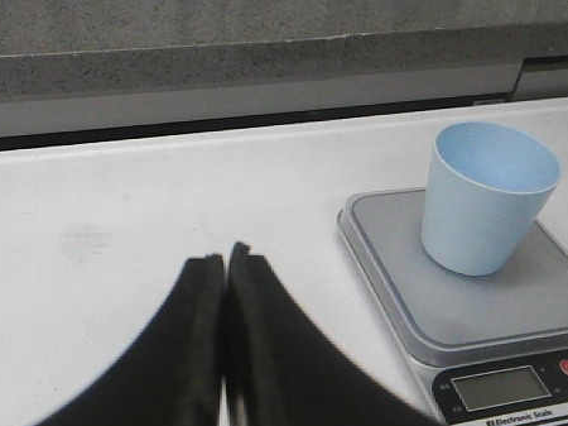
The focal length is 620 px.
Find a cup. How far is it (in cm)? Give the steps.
Pixel: (494, 175)
Edges: (435, 260), (515, 129)
Apparent size = √((515 − 435)² + (260 − 129)²) = 153 px
Physical size ≈ 10.0 cm
Depth = focal length × physical size ÷ apparent size = 620 × 10.0 ÷ 153 = 40.5 cm
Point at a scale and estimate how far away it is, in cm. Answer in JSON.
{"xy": [516, 355], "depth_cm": 38.8}
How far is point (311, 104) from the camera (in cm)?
63.6
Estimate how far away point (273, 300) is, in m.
0.100
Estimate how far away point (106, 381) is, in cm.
7.5
